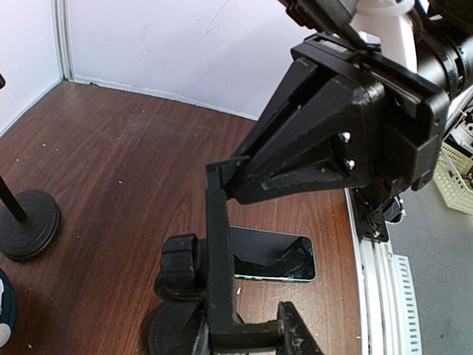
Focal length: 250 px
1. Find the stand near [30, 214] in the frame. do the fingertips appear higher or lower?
In the frame, the fingertips appear lower than the stand near [30, 214].
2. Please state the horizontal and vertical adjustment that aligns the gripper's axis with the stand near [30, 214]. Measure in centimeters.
The gripper should go 29.3 cm left and 5.5 cm down.
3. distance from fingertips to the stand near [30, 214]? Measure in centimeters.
Around 33.3 cm to the stand near [30, 214].
